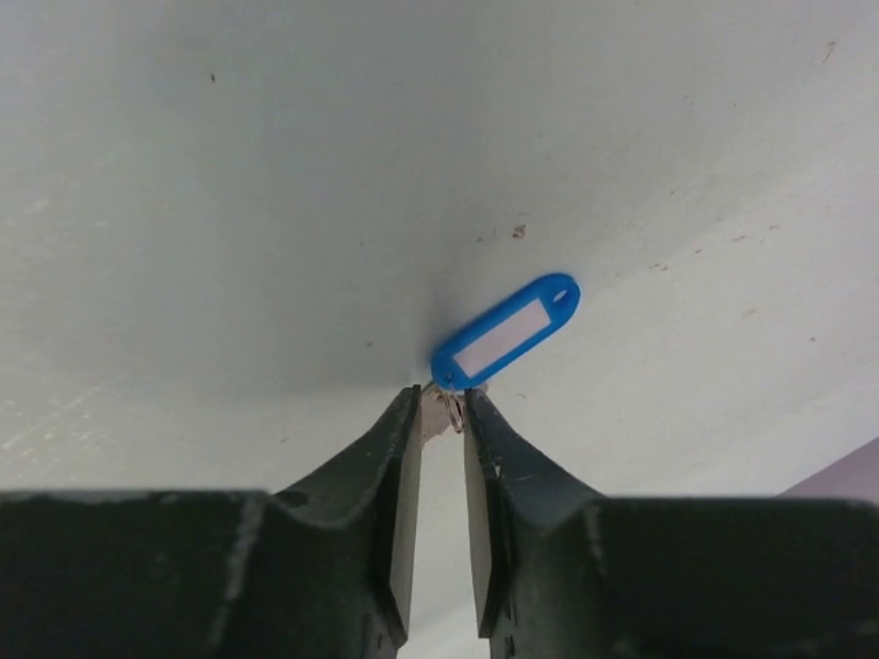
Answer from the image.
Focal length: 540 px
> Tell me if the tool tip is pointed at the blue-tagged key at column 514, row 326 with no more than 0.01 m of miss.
No
